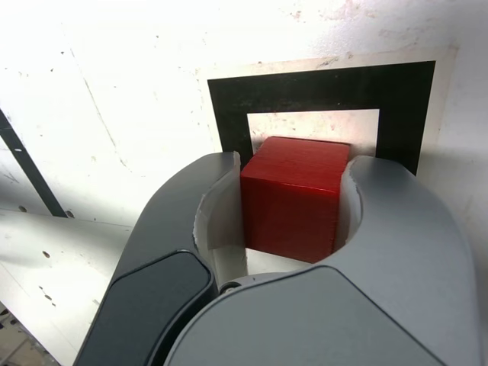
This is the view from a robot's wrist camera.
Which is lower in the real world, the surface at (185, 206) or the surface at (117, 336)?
the surface at (185, 206)

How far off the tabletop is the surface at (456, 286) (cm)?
8.9 cm

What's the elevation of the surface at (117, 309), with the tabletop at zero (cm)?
11.1 cm

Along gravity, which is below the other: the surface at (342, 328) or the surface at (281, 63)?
the surface at (281, 63)

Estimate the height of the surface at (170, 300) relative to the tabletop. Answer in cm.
10.6 cm

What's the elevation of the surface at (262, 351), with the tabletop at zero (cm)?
11.2 cm

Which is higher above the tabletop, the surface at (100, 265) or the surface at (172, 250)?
the surface at (172, 250)

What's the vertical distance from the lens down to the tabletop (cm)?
13.6 cm

